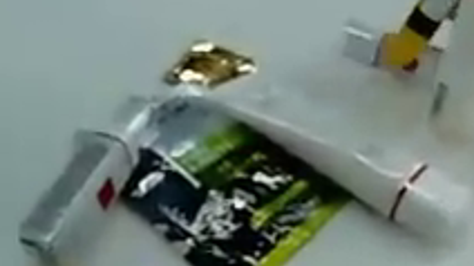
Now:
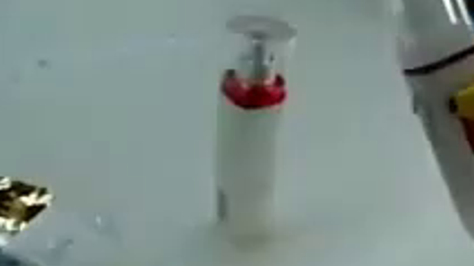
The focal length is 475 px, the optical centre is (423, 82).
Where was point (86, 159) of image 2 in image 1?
[292, 45]
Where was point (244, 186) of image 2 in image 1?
[467, 81]
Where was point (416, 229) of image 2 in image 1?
out of view
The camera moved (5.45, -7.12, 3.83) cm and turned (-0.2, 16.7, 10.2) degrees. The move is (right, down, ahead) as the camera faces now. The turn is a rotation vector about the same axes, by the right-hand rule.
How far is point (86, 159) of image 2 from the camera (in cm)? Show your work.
Same point in image 1: (292, 45)
Lens distortion: too large to triangulate
Depth by eye ≈ 33.7 cm
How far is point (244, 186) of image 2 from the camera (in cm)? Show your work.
Same point in image 1: (467, 81)
Lens distortion: too large to triangulate
Depth by eye ≈ 30.8 cm
